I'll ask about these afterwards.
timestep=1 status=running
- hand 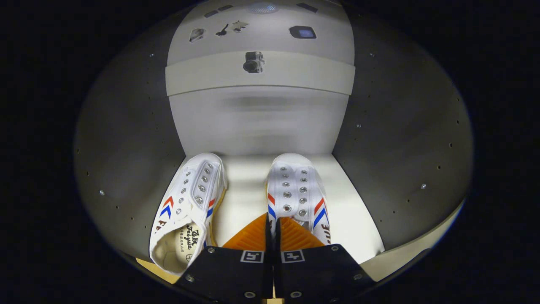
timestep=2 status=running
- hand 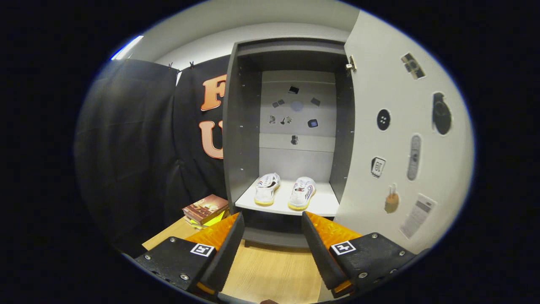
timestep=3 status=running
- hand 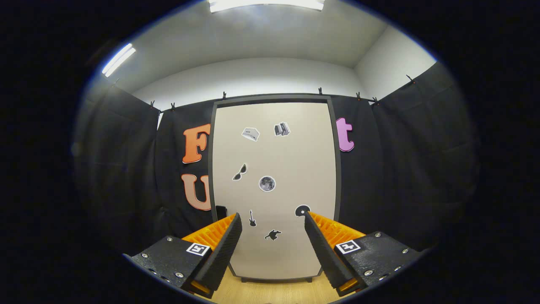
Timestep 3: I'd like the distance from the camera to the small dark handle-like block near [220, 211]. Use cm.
From the look of it, the small dark handle-like block near [220, 211] is 32.3 centimeters from the camera.
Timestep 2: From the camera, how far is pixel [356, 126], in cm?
The distance from the camera to pixel [356, 126] is 32.7 centimeters.
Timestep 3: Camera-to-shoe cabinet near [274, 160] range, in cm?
The camera's distance to the shoe cabinet near [274, 160] comes out to 34.7 centimeters.
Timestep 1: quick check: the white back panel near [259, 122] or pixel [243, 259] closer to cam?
Between the white back panel near [259, 122] and pixel [243, 259], the one that comes first in depth is pixel [243, 259].
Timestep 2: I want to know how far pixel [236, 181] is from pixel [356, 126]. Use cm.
Going straight from pixel [236, 181] to pixel [356, 126] covers 43.4 centimeters.
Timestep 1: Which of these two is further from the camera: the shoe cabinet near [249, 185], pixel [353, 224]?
Seen from the camera, of the shoe cabinet near [249, 185] and pixel [353, 224] the further one is the shoe cabinet near [249, 185].
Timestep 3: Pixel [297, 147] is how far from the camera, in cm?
The camera is separated from pixel [297, 147] by 35.1 centimeters.
